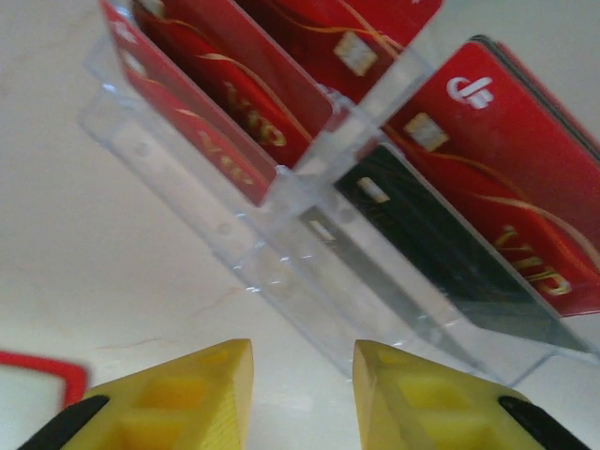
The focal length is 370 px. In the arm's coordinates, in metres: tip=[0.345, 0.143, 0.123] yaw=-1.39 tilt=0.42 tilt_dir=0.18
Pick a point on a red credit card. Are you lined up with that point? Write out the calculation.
Red credit card: pixel (484, 131)
Spot straight below the gripper: (302, 277)
Gap right in the picture ≈ 0.047 m
Gap up in the picture ≈ 0.059 m
Picture right, in the arm's axes = (cos(yaw), sin(yaw)) = (cos(-1.39), sin(-1.39)) = (0.180, -0.984)
Picture up, in the arm's axes = (-sin(yaw), cos(yaw)) = (0.984, 0.180)
Move = gap right × picture right + gap up × picture up = 0.047 × (0.180, -0.984) + 0.059 × (0.984, 0.180) = (0.067, -0.036) m
New position = tip + move = (0.345, 0.143) + (0.067, -0.036) = (0.412, 0.107) m
Length of the move = √(0.067² + (-0.036)²) = 0.076 m
Lined up (within 0.02 m)? 0.076 ≥ 0.02, so no
